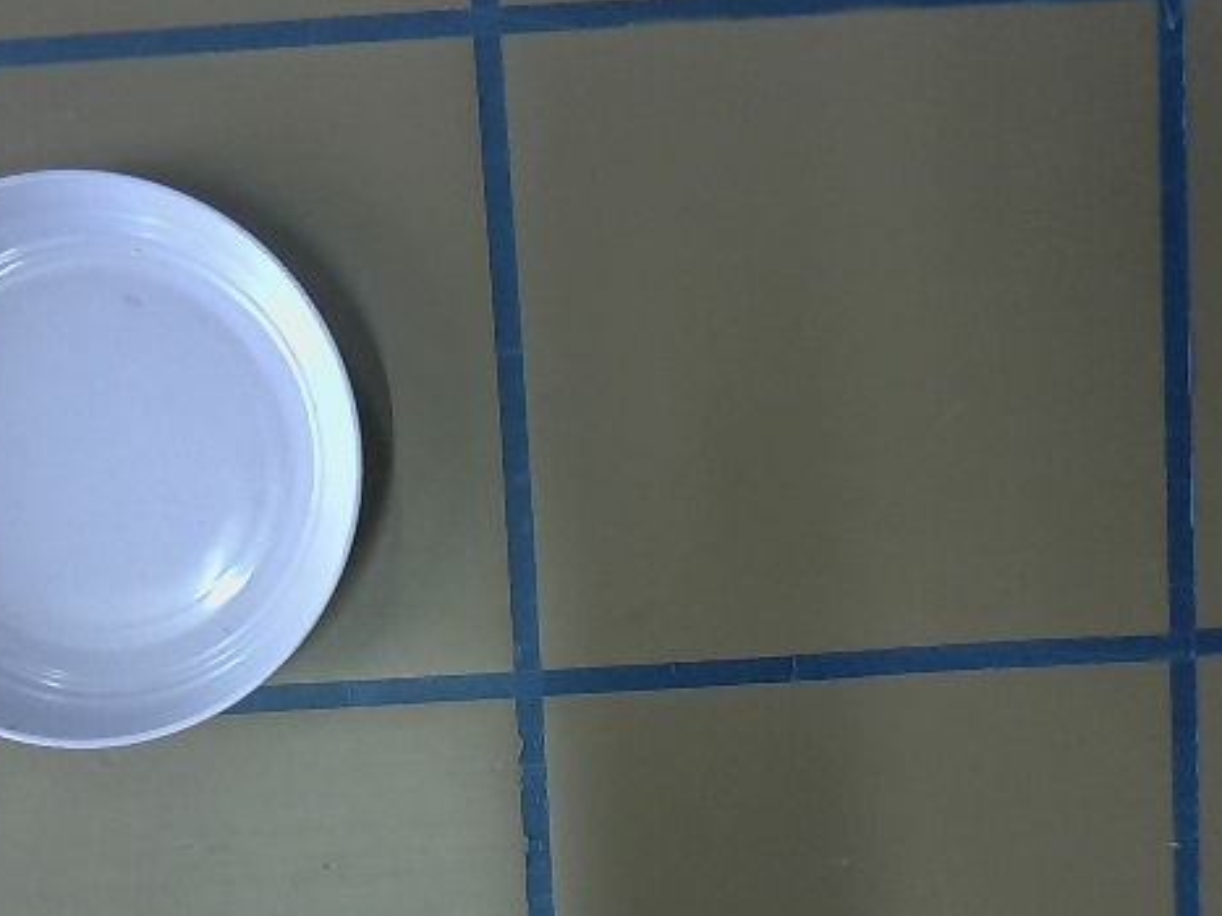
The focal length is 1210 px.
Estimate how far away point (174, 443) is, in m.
0.44
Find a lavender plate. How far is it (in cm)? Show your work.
Location: (79, 459)
Edge pixels: (75, 171), (75, 747)
Apparent span = 747 − 171 = 576 px
Real span ≈ 19.8 cm
Depth = focal length × real span ÷ apparent span = 1210 × 19.8 ÷ 576 = 41.6 cm
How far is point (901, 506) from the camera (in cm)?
43.9
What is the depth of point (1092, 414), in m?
0.44
